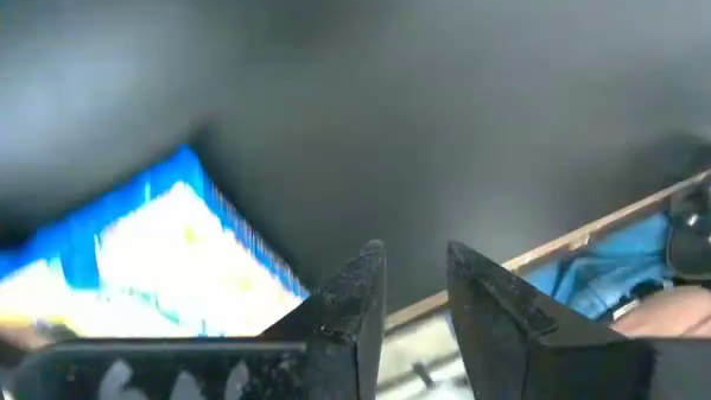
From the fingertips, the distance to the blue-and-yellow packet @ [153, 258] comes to 14.0 centimetres.
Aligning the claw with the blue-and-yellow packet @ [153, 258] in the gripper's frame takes 11.9 centimetres to the left and 3.7 centimetres down.
